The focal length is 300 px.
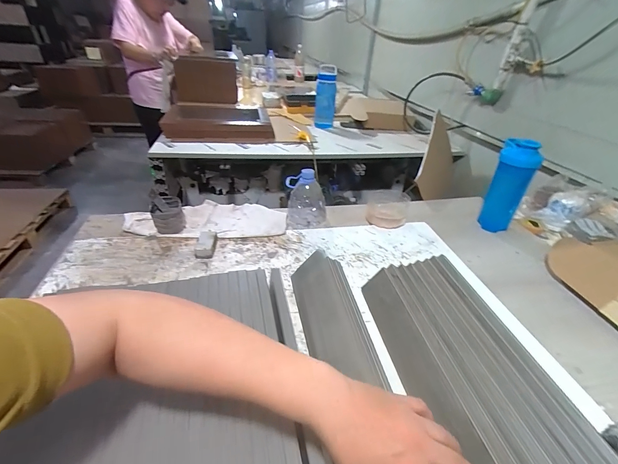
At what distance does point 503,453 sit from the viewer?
1.046 ft

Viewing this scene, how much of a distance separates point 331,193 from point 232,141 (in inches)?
23.67

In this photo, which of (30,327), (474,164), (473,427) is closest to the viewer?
(30,327)

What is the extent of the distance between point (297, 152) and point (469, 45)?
83.5 cm

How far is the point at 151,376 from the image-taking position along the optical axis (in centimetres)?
25.2

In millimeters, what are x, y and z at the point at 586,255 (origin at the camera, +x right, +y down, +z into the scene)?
(546, 47, 598)

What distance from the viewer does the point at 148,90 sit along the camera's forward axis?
7.572ft

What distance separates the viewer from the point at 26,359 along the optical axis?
0.190 meters

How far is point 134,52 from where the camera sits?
7.118ft

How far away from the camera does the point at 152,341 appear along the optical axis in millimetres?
250

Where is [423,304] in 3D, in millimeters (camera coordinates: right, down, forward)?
(183, 116, 489)

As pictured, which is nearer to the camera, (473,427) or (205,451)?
(205,451)

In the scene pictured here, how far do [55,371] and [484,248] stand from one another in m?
0.796

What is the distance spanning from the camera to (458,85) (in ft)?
4.294

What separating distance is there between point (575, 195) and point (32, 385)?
1.074m

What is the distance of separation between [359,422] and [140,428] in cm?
21.9

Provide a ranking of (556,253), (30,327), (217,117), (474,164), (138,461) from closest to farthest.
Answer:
(30,327), (138,461), (556,253), (474,164), (217,117)

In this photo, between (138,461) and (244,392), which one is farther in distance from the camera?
(138,461)

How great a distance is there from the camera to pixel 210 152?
128.1cm

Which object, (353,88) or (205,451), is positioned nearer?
(205,451)

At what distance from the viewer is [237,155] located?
51.11 inches

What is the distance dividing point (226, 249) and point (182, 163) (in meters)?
1.138

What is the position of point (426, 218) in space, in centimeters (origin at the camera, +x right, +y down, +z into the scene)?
(32.9, -3.8, 85.0)
